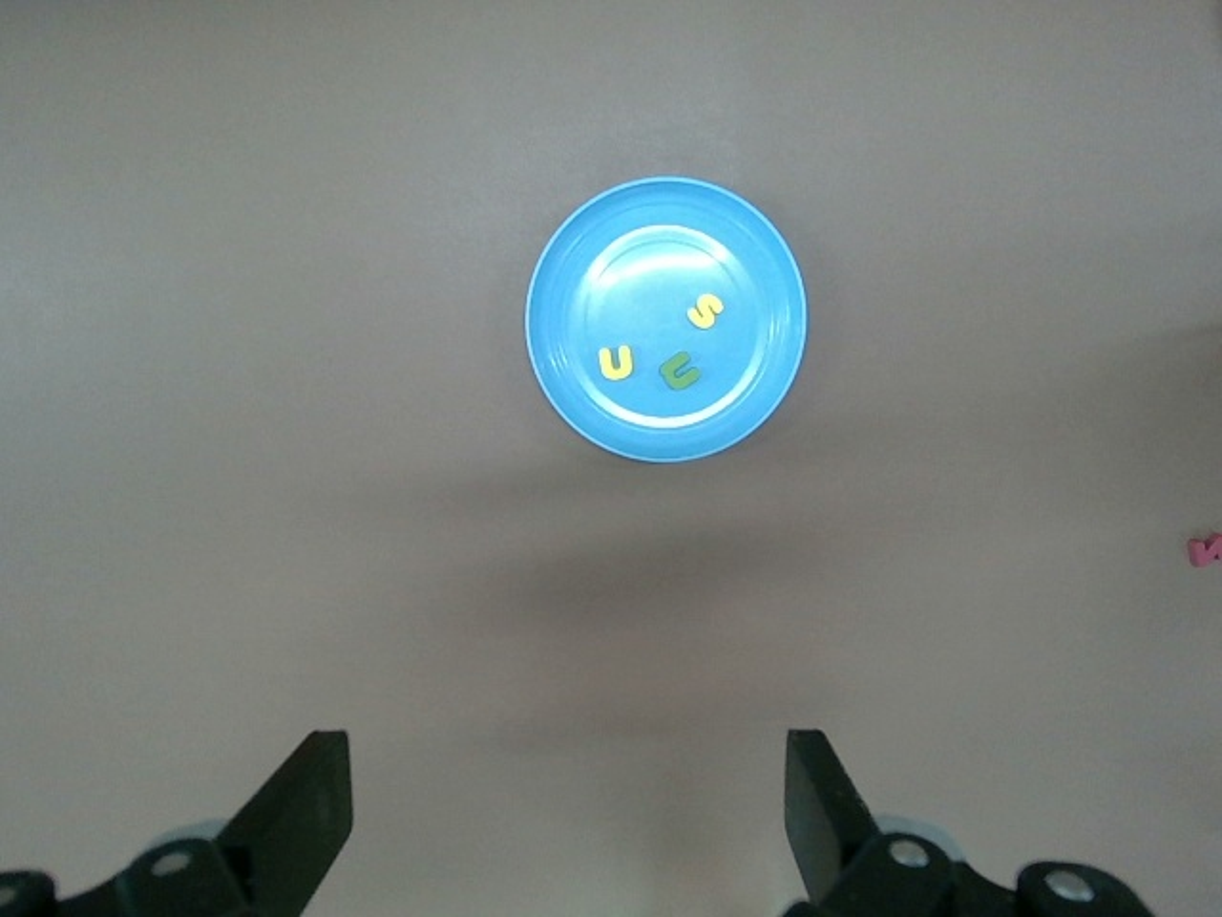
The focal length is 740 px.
Question: What distance separates the round mid-blue plate from the camera, in inches?
Answer: 21.0 in

Question: how wide would u say the round mid-blue plate is
(in inches)
Answer: 7.7 in

